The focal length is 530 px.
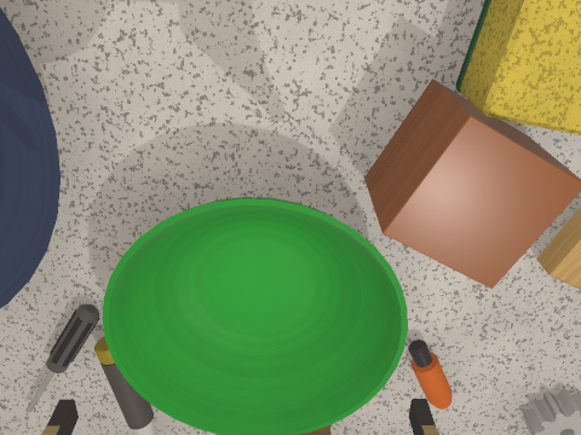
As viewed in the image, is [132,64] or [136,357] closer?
[132,64]

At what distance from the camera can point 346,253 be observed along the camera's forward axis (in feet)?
0.86

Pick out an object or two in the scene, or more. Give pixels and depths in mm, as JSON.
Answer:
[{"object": "screwdriver", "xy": [68, 344], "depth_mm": 292}, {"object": "gear", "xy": [561, 416], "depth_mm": 314}, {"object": "cube", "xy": [466, 186], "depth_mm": 202}, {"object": "bowl", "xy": [254, 318], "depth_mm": 295}, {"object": "marker", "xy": [125, 394], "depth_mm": 305}, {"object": "plug", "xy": [430, 375], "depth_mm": 300}]

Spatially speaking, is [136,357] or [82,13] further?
[136,357]

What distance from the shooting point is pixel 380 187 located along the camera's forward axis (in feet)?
0.77

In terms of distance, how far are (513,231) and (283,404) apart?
156mm

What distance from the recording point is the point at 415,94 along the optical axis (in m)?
0.24

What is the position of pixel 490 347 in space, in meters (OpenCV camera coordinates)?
(0.116, 0.075, 0.311)

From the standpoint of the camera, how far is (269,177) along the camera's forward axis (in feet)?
0.85

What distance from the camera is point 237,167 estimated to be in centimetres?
25.7

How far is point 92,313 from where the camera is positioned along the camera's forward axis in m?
0.29

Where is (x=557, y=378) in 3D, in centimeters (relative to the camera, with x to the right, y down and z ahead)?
(16.0, 9.7, 32.3)

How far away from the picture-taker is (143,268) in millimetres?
255

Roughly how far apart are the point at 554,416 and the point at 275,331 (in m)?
0.17

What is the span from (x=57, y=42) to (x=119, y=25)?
29mm

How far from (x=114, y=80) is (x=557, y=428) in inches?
12.30

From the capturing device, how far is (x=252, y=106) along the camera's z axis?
24.3 centimetres
